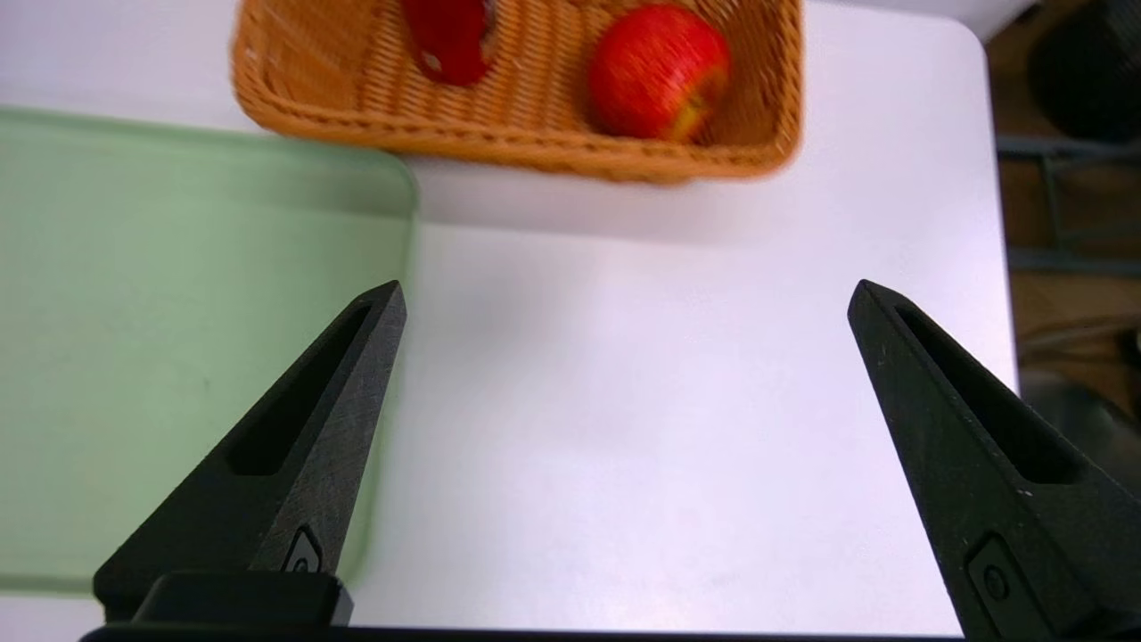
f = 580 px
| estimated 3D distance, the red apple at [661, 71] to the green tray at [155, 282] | 320 mm. |
